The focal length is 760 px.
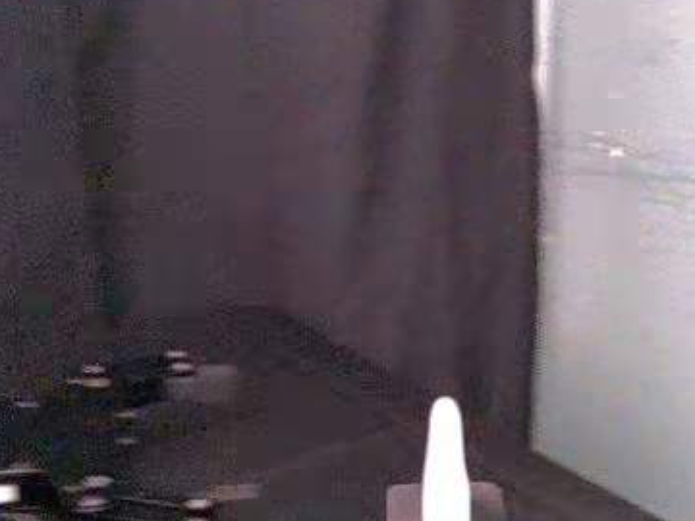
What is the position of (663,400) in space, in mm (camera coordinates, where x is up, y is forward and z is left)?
(-151, 809, -341)

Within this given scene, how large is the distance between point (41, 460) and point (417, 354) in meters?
0.646

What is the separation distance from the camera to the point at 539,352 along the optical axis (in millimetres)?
943

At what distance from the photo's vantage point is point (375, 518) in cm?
48.7

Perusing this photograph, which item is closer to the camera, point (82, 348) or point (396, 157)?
point (82, 348)

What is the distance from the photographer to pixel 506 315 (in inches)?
35.52

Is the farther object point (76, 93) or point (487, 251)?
point (487, 251)

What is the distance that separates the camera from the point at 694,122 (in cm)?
72.3

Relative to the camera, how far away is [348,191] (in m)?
0.873

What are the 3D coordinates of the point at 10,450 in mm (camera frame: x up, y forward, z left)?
(-81, 337, 144)

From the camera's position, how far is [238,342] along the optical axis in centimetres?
78.4

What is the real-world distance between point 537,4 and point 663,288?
34.3 cm

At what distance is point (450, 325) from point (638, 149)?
30.6cm

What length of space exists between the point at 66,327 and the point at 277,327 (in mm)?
217

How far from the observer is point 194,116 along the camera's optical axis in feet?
2.615

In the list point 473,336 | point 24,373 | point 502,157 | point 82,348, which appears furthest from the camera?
point 473,336

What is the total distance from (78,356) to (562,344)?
544mm

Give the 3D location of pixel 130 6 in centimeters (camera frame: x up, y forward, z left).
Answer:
(24.6, 73.5, 21.0)

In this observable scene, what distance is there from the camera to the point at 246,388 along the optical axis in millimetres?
675

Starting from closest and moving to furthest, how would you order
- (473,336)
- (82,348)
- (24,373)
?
(24,373) → (82,348) → (473,336)

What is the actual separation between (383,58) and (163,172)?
26.8 cm

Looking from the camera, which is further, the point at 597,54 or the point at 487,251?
the point at 487,251

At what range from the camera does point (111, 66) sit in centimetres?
74.5
